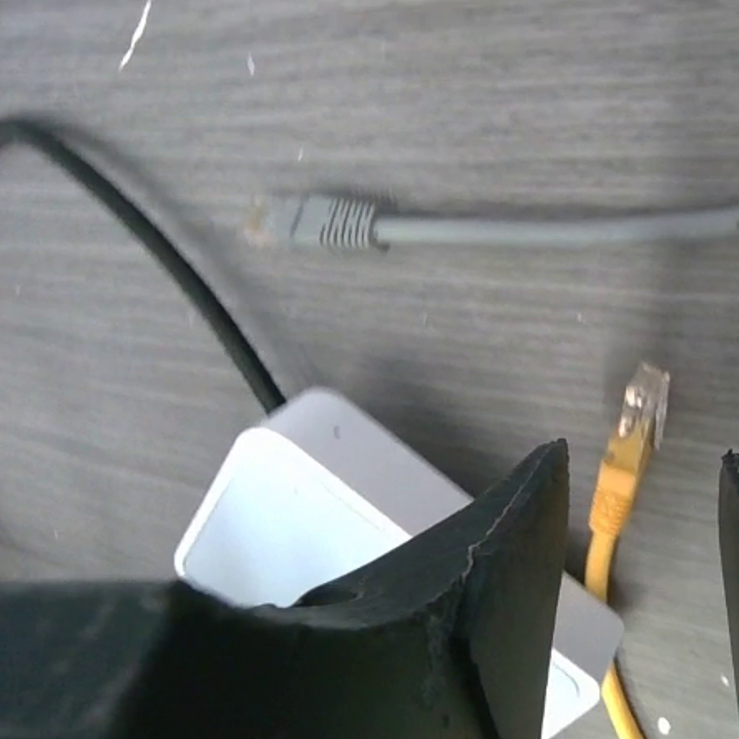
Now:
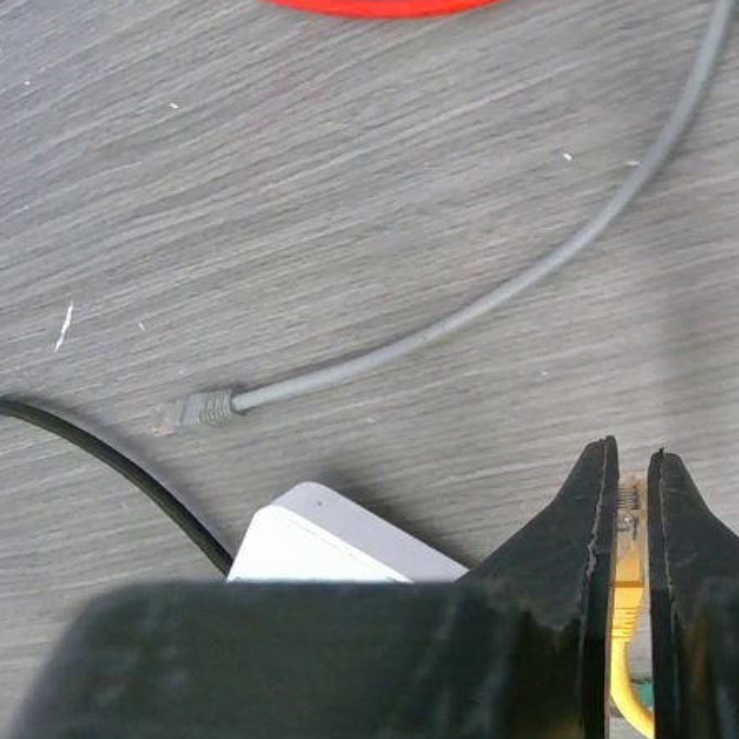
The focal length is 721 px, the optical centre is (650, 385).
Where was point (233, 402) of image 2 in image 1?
[374, 228]
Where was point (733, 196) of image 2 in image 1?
out of view
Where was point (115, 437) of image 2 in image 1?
[189, 220]
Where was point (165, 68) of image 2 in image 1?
out of view
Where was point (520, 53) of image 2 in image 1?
out of view
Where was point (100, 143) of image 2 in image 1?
out of view
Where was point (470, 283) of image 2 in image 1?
out of view
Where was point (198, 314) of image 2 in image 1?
[343, 70]
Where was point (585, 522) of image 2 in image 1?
on the gripper
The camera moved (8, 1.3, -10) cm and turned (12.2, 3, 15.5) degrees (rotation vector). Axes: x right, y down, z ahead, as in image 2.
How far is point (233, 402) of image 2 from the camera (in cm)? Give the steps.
In image 1: (374, 228)
Lens distortion: small
Without the rotation = (374, 228) rotated by (-12.2, -3, -15.5) degrees = (322, 465)
Parallax in x = 322 − 233 = 89 px
Pixels from centre = 322 − 650 = -328 px
Depth = (focal length × move right − pixels from centre × move ahead) ÷ parallax = (721 × 8 − (-328) × (-10)) ÷ 89 = (5768 − 3280) ÷ 89 = 2488 ÷ 89 = 28.0 cm
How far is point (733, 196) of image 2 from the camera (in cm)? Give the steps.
In image 1: out of view, so can't triangulate
Estimated depth ≈ 21.2 cm
